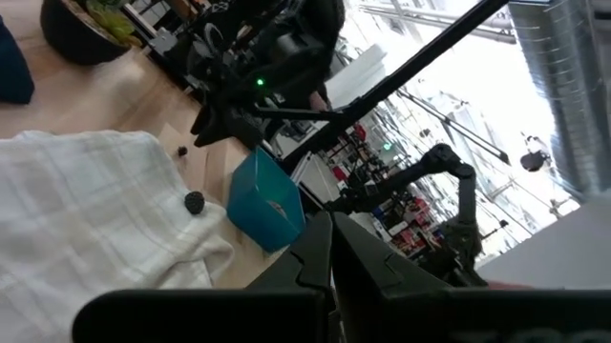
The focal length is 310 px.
Does the spot at (474, 131) lie farther from the camera than the spot at (25, 151)? yes
From the spot at (263, 262), how far is the spot at (579, 35)? Use meters. 2.80 m
From this vantage point, how far off is the spot at (498, 76)? Use meters. 3.32 m
